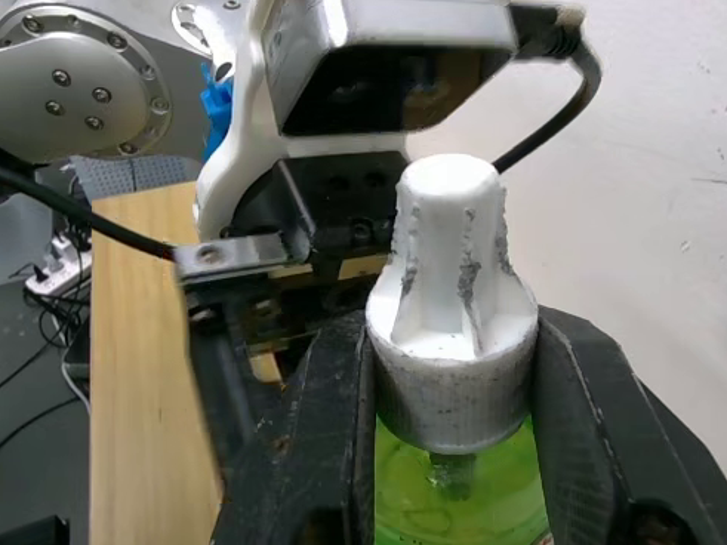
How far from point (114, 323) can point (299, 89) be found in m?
0.410

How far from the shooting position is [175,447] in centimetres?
37.5

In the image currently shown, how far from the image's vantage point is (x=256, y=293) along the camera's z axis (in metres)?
0.137

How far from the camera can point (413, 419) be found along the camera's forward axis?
0.285ft

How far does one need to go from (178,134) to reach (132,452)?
0.239m

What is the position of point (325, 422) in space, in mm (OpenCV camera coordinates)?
(-4, 17, 68)

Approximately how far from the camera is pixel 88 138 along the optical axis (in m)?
0.220

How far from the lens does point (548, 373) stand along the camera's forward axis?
0.082 m

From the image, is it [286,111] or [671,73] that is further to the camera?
[671,73]

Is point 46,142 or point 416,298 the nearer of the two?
point 416,298

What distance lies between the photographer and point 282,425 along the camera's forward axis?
2.71 inches

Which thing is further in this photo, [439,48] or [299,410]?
[439,48]

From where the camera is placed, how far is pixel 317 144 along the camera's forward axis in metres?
0.136

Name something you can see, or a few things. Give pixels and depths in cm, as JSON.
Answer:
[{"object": "green liquid bottle", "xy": [459, 526], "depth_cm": 10.1}]

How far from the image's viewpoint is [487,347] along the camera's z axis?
0.265ft

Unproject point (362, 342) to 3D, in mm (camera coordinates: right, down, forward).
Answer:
(0, 10, 83)

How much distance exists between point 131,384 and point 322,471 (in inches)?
15.53
